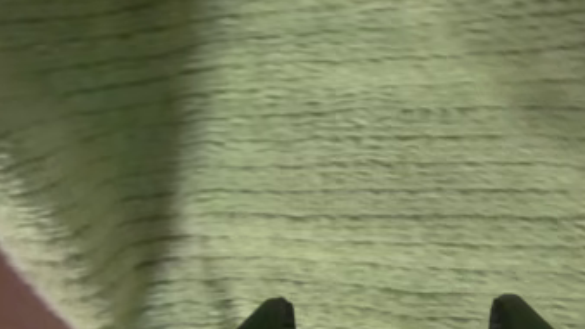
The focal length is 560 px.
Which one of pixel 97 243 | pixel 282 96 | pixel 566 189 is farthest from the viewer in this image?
pixel 97 243

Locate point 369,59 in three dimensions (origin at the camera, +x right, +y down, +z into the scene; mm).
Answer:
(21, -29, 151)

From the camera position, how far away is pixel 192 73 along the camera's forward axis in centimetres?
17.8

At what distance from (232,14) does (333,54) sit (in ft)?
0.11

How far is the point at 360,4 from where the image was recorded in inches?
5.82

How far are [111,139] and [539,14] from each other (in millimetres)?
128

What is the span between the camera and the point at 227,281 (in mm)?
193

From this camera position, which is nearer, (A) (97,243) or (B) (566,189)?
(B) (566,189)

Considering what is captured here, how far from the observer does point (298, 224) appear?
0.572 feet

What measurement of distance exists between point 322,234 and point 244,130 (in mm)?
39

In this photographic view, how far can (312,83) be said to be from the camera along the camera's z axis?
160 millimetres

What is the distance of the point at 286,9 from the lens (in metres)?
0.16

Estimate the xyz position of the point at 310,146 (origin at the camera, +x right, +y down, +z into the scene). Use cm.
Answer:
(0.6, -0.5, 16.6)

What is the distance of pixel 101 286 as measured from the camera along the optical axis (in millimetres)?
195

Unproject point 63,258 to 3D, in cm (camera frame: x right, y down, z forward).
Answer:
(-6.7, 2.8, 18.2)

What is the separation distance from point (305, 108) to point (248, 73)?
0.068 ft

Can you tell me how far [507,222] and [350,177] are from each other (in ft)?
0.15

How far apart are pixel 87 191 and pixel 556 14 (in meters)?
0.14

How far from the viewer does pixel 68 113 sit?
6.76 inches

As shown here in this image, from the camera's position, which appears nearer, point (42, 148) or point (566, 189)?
point (566, 189)

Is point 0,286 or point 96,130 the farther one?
point 0,286

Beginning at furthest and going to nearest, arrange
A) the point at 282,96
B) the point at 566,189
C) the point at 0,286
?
the point at 0,286 → the point at 282,96 → the point at 566,189

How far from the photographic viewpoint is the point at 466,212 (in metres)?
0.15
